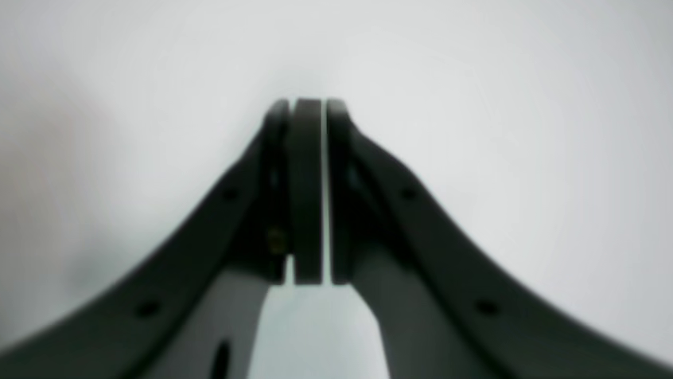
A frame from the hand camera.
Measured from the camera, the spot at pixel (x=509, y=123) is 12.0 in away.
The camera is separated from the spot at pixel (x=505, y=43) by 13.0 in.
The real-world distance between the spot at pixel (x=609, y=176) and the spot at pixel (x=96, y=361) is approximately 13.9 in.
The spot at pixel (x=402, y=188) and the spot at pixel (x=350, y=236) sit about 0.8 in from each other.
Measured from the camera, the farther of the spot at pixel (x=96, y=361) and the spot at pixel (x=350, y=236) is the spot at pixel (x=350, y=236).
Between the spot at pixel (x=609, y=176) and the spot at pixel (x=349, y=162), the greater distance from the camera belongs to the spot at pixel (x=609, y=176).
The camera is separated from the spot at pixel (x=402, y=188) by 3.3 in.
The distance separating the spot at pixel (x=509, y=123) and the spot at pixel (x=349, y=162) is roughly 9.6 in.
